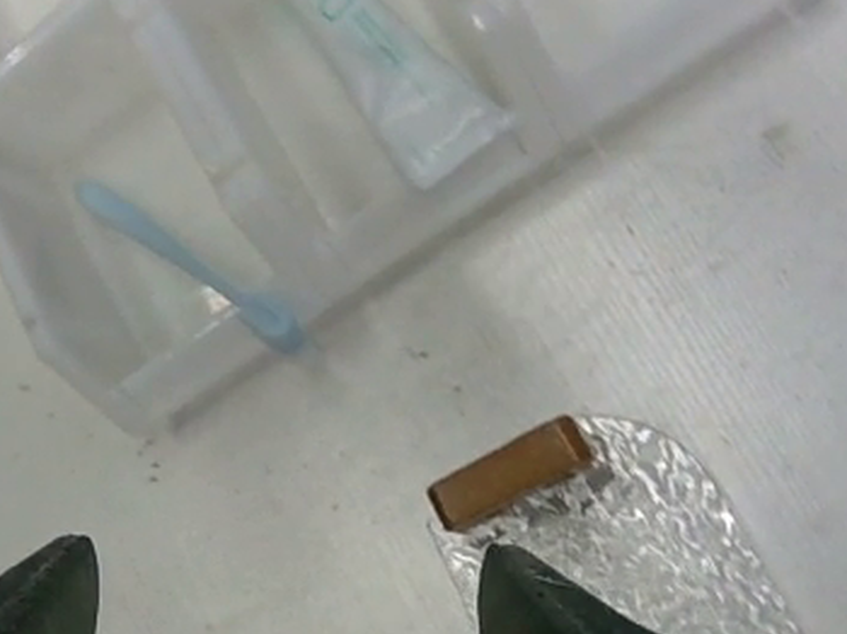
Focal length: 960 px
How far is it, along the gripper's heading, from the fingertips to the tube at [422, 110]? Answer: 29 centimetres
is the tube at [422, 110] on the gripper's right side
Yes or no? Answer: yes
